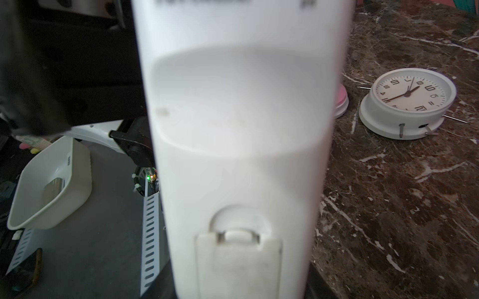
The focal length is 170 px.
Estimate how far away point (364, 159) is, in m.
0.288
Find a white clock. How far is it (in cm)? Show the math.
Position in the image: (410, 98)
Opposite edges: (389, 137), (423, 69)
Size in pixels = √((423 - 389)² + (137 - 69)²) = 76 px
Physical size ≈ 11.9 cm
Distance = focal length · physical size / size in pixels = 170 · 11.9 / 76 = 26.6 cm
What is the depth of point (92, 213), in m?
0.407
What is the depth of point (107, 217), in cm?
38.8
